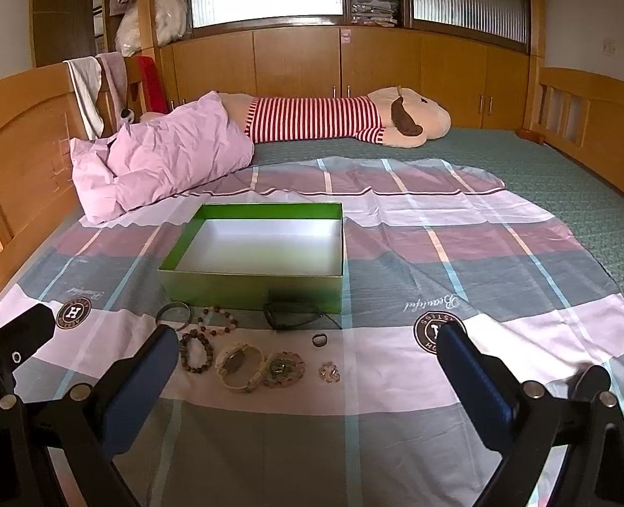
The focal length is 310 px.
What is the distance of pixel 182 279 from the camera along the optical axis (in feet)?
1.424

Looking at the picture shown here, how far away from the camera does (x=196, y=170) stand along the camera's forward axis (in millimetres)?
796

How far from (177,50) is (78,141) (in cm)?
75.4

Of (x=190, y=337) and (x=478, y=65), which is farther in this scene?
(x=478, y=65)

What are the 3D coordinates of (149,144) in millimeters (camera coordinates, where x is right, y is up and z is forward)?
(-463, 304, 759)

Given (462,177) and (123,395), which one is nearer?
(123,395)

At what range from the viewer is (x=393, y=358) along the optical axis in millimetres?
382

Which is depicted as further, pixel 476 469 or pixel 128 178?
pixel 128 178

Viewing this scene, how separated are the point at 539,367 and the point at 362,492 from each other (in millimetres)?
292

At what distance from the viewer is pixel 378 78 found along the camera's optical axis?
1243 mm

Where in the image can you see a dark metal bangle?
(173, 313)

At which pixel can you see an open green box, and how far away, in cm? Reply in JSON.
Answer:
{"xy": [253, 284], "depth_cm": 42.6}

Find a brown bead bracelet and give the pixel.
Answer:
(197, 354)

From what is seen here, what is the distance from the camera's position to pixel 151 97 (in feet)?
3.618

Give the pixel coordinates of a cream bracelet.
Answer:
[239,367]

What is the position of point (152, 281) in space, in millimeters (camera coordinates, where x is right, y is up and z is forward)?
(-291, -54, 513)

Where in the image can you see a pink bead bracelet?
(217, 319)

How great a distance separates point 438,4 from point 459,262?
53.53 inches

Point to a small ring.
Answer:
(319, 340)

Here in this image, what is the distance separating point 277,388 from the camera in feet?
1.162

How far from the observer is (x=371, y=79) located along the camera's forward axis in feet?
4.085

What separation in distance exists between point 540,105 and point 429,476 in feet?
5.936

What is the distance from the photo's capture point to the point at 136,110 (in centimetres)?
106.6
